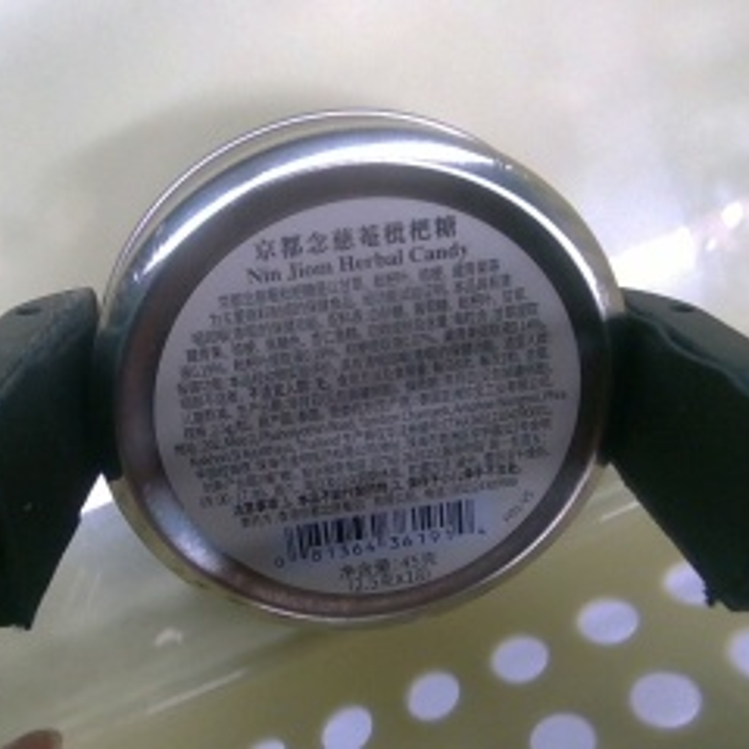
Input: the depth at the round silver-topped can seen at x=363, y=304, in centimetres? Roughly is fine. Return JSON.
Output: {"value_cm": 9}
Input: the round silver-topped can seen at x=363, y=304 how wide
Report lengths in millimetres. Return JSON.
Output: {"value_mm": 70}
